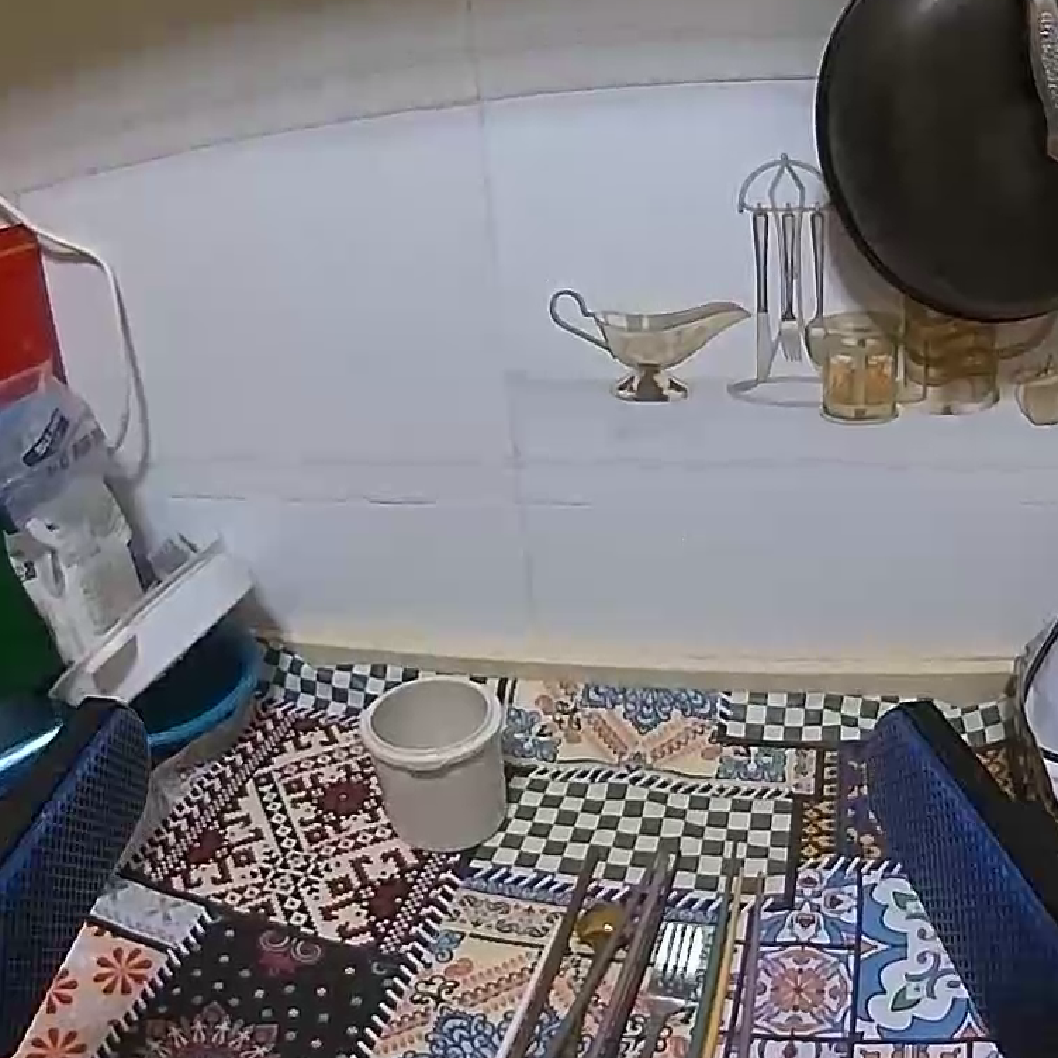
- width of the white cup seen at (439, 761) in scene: 8 centimeters
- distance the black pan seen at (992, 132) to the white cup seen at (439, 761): 49 centimeters
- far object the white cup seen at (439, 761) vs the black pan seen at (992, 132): the white cup
